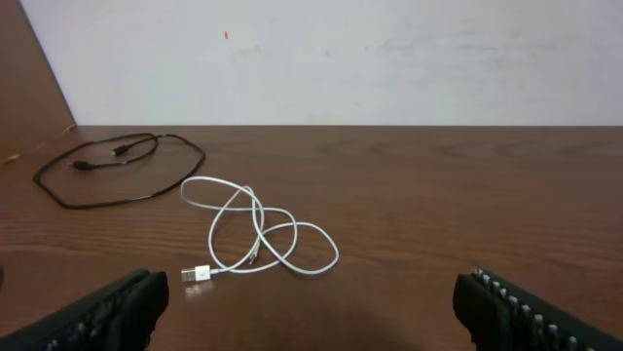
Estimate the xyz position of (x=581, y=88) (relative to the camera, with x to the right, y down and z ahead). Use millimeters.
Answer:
(477, -156, 557)

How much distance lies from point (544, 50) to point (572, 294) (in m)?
0.43

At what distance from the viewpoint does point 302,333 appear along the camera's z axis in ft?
0.85

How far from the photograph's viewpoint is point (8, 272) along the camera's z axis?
323 mm

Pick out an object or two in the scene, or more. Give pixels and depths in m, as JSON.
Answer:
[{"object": "pale wall", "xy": [331, 58], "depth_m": 0.561}]

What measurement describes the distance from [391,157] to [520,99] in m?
0.28

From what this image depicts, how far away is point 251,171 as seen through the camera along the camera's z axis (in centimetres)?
48.5

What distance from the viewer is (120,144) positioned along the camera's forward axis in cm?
57.8

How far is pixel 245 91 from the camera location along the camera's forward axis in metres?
0.60

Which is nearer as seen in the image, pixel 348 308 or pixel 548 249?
pixel 348 308

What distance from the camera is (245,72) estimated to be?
0.58 metres

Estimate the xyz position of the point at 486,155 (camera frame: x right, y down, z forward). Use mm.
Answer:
(277, -33, 505)

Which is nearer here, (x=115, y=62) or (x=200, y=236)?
(x=200, y=236)

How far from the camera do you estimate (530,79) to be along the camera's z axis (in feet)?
1.82

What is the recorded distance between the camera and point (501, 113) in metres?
0.59

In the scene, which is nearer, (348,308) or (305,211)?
(348,308)

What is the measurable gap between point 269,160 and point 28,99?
0.46m

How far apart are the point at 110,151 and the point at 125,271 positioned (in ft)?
1.05
